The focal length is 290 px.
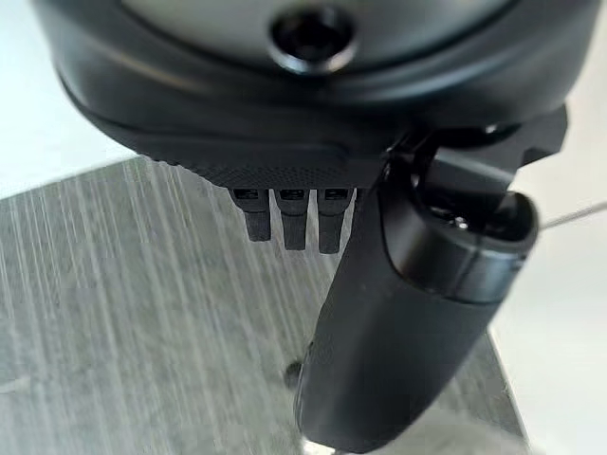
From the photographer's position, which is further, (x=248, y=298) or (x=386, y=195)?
(x=248, y=298)

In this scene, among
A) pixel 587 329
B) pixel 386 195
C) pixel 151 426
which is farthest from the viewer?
pixel 151 426

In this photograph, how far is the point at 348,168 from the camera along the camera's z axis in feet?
0.226

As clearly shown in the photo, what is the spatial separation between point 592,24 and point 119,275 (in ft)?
2.290

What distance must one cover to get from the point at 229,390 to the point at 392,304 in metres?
0.583

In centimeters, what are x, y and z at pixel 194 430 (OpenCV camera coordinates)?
(-22.9, 35.9, 53.6)

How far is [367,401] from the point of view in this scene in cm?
8.2

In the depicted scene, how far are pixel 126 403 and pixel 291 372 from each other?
1.040 feet

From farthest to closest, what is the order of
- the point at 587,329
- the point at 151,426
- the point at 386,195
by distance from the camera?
the point at 151,426
the point at 587,329
the point at 386,195

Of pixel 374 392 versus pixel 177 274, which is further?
pixel 177 274

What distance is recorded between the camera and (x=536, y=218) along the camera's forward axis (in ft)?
0.204

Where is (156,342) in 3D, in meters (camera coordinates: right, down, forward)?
(-0.314, 0.201, 0.556)

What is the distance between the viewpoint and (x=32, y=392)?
1.762 feet

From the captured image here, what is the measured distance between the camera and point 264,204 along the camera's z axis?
0.414 feet

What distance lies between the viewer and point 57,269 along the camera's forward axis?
0.572m

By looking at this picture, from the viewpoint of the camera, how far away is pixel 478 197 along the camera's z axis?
0.060m

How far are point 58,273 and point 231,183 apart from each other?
0.698 m

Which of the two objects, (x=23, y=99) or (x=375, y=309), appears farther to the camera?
(x=23, y=99)

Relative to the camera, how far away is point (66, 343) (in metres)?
0.552

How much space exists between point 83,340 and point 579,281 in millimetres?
800

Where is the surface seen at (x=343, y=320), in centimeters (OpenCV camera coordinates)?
(0.7, 2.2, 7.7)

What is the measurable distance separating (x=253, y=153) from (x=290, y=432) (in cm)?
61.0

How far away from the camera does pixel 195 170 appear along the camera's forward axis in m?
0.072
